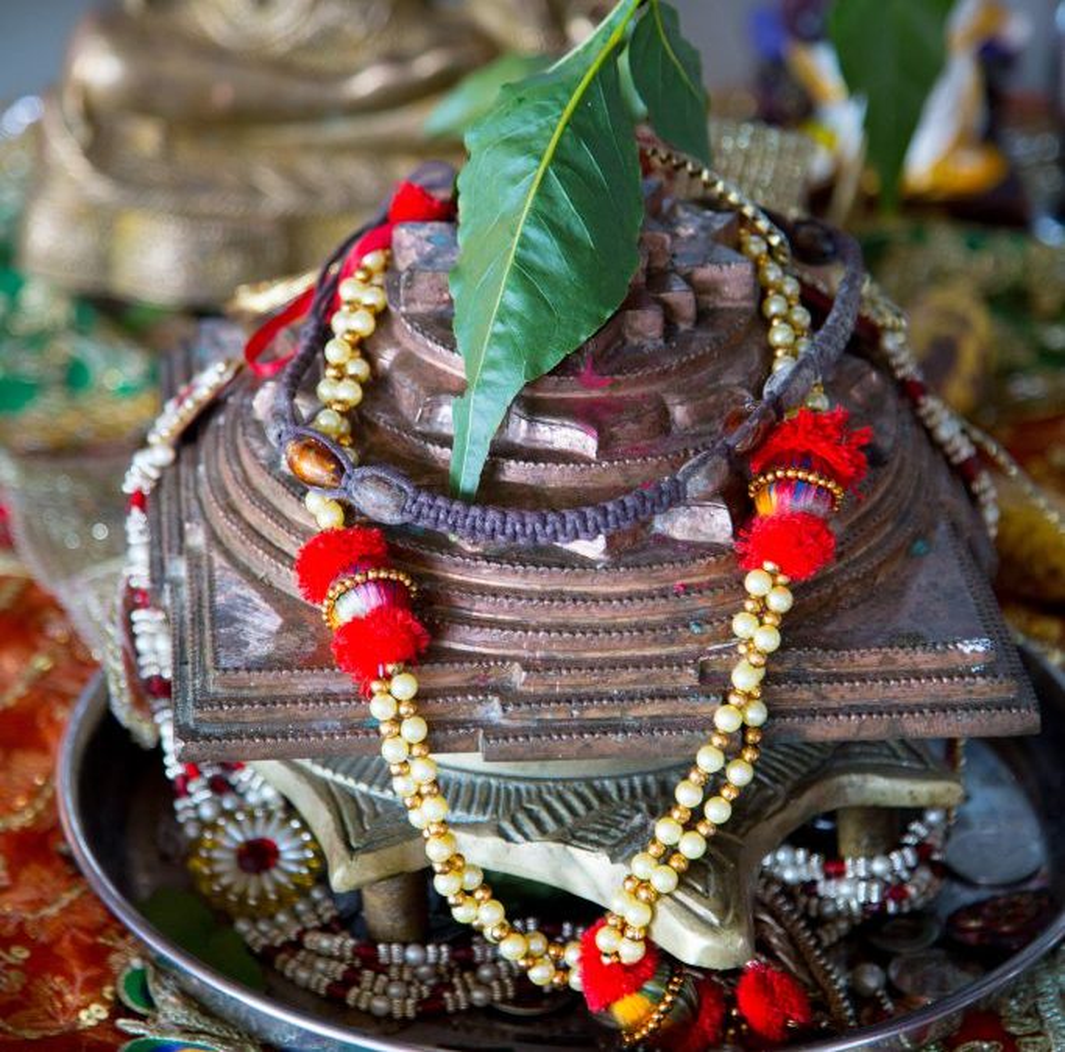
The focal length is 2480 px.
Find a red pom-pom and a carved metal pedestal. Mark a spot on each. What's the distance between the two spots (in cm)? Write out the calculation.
Red pom-pom: at (817, 446), depth ≈ 33.5 cm
Carved metal pedestal: at (605, 823), depth ≈ 34.2 cm
Difference in the image plane ≈ 5.9 cm
Depth difference = 34.2 - 33.5 = 0.7 cm
Distance = √(difference in the image plane² + depth difference²) = √(5.9² + 0.7²) = 5.9 cm
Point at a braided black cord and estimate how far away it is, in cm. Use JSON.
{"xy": [552, 524], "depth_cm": 32.6}
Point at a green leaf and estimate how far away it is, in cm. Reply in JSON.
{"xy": [481, 92], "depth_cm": 44.0}
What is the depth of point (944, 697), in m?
0.33
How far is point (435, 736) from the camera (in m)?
0.33
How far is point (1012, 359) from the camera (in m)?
0.58
